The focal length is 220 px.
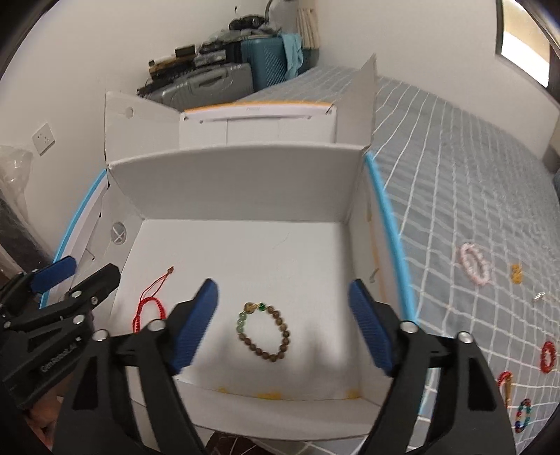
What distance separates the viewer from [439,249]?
26.3 cm

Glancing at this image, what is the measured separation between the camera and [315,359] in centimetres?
18.9

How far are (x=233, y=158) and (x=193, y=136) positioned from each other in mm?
277

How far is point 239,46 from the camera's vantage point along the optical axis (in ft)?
2.26

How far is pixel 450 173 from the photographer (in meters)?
0.41

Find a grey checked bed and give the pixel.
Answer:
(473, 196)

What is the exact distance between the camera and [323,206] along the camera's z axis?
266mm

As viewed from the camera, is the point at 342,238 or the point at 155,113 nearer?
the point at 342,238

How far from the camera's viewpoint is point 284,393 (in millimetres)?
168

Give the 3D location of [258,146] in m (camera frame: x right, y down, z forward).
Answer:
(-0.027, -0.081, 0.204)

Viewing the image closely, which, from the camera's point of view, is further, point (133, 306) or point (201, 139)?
point (201, 139)

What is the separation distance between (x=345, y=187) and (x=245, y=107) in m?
0.30

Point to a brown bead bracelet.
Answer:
(263, 331)

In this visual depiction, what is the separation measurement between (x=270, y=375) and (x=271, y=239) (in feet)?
0.54

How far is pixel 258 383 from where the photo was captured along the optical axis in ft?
0.57

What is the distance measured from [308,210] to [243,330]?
164 mm

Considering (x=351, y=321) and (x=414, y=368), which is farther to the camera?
(x=351, y=321)

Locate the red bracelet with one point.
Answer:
[149, 308]

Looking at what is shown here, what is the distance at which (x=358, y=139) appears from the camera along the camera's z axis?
237mm

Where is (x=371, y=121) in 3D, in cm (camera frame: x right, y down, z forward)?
(8.7, -10.9, 18.9)
